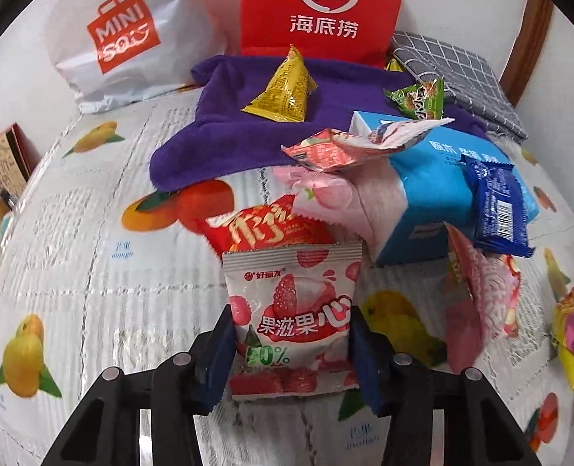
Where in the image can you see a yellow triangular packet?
(284, 91)

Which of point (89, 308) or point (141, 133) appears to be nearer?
point (89, 308)

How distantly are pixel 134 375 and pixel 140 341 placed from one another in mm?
51

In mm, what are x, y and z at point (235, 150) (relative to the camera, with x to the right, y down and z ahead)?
(-38, -61, 175)

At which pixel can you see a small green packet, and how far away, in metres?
(418,99), 0.243 metres

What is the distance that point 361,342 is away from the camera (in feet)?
0.274

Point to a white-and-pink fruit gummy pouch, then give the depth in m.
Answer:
(292,311), 0.097 m

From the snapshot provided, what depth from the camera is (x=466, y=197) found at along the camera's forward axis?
0.112m

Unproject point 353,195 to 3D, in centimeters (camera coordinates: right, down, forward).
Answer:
(3.7, -2.1, 13.8)

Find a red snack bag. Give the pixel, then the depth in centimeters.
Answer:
(263,229), 13.1 centimeters

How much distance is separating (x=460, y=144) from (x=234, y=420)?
22.1cm

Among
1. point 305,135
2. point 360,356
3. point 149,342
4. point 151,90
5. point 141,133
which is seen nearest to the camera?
point 360,356

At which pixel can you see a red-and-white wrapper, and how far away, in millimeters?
(337,152), 137 millimeters

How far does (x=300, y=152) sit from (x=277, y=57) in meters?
0.228

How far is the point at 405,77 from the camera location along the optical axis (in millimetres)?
308

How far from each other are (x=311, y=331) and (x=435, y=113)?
0.290 m

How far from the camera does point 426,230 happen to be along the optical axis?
4.93 inches

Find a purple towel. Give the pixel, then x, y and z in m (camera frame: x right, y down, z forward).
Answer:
(231, 127), at (-0.040, -0.075, 0.165)

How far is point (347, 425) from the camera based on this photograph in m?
0.091

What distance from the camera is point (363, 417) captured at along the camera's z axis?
9.3 centimetres

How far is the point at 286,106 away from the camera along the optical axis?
0.219m

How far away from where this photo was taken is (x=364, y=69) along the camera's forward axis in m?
0.305

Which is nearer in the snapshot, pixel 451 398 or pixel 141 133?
pixel 451 398
